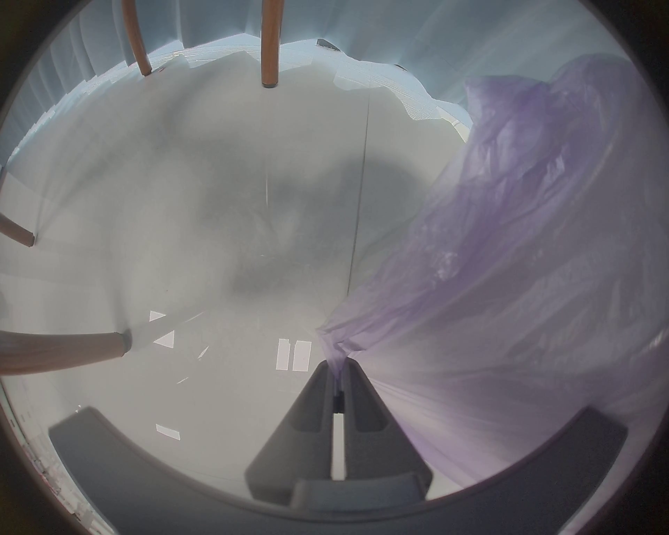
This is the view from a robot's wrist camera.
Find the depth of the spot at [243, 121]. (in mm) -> 189 millimeters
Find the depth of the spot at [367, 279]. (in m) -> 0.209 meters
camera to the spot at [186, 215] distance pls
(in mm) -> 158 millimeters
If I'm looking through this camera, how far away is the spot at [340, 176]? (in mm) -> 215 millimeters
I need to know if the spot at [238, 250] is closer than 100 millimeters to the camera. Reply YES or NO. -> NO
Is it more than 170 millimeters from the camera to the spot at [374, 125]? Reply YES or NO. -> YES
